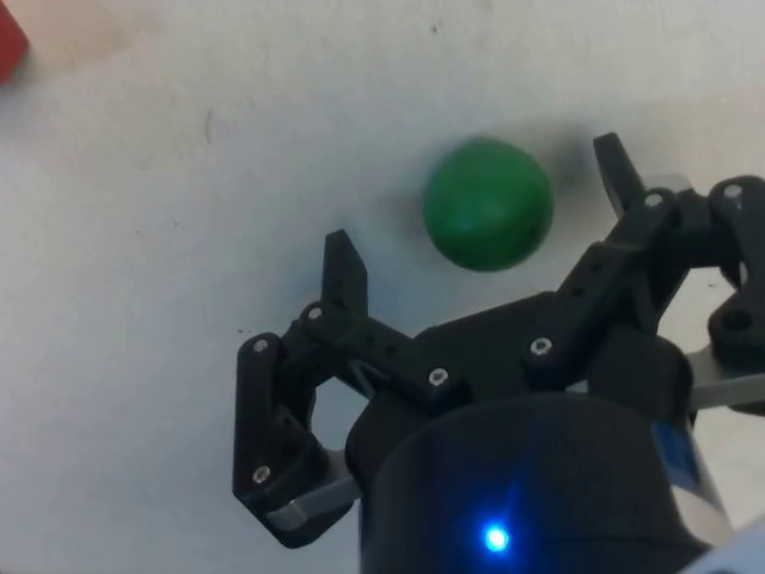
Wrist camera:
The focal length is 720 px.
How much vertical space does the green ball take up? approx. 42 mm
